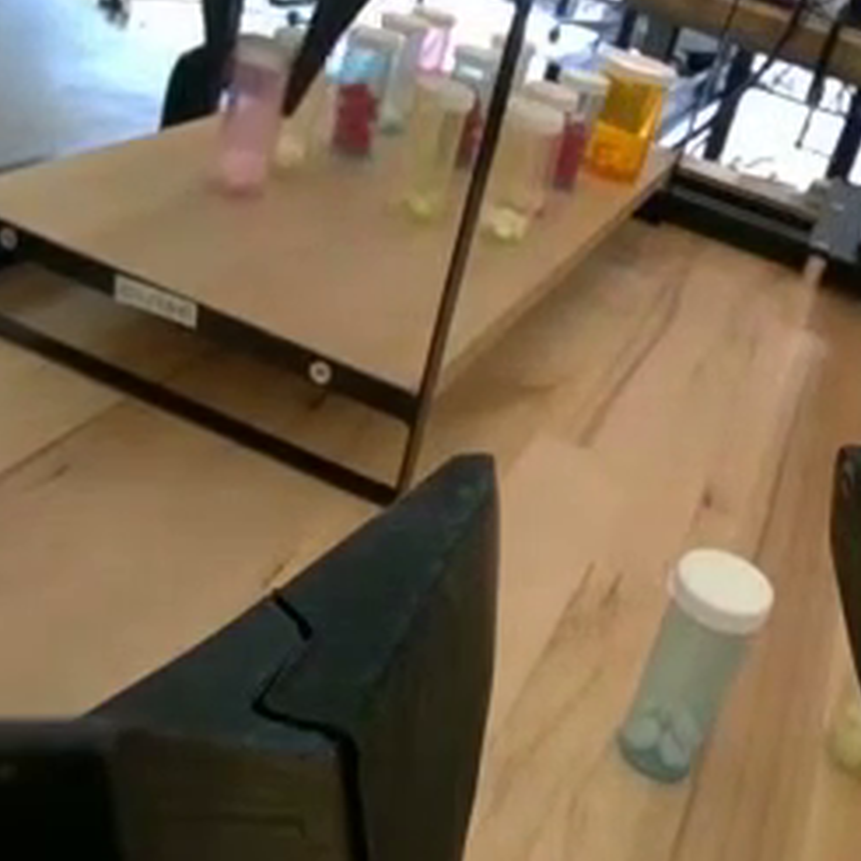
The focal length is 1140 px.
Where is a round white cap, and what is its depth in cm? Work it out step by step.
Location: (726, 593)
Edge pixels: (675, 568), (769, 615)
Apparent size = √((769 − 675)² + (615 − 568)²) = 105 px
True size ≈ 2.7 cm
Distance = focal length × true size / apparent size = 1140 × 2.7 / 105 = 29.3 cm
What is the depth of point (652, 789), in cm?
31.6
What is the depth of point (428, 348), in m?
0.382
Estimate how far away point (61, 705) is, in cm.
28.6
